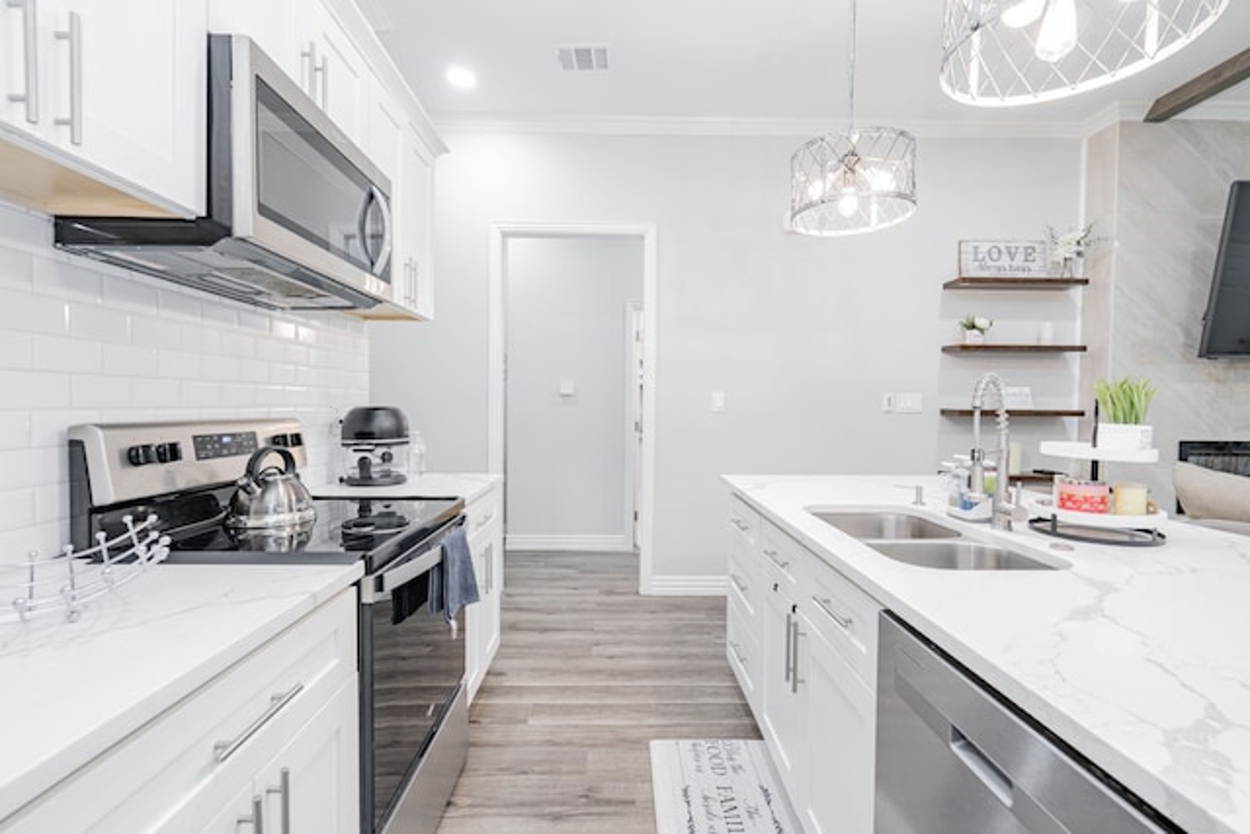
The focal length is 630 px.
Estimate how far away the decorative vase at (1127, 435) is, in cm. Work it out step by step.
Endpoints: (1096, 435), (1153, 437)
True size ≈ 13.8 cm
Apparent size = √((1153 − 1096)² + (437 − 435)²) = 57 px
Distance = focal length × true size / apparent size = 630 × 13.8 / 57 = 152.5 cm
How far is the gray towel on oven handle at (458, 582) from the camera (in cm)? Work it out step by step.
Endpoints: (451, 530), (456, 627)
True size ≈ 27.7 cm
Apparent size = √((456 − 451)² + (627 − 530)²) = 97 px
Distance = focal length × true size / apparent size = 630 × 27.7 / 97 = 179.9 cm
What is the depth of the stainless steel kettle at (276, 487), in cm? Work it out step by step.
Endpoints: (228, 512), (315, 512)
True size ≈ 20.3 cm
Apparent size = 315 − 228 = 87 px
Distance = focal length × true size / apparent size = 630 × 20.3 / 87 = 147.0 cm
